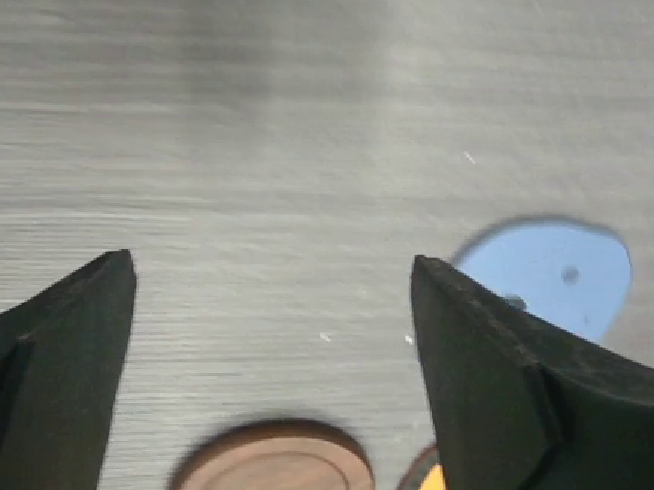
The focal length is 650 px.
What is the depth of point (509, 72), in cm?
20.9
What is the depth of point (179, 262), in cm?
22.1
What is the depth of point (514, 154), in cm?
22.3
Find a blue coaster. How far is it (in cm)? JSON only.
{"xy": [548, 263], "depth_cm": 24.6}
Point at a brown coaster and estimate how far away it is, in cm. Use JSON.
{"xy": [275, 487], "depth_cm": 27.1}
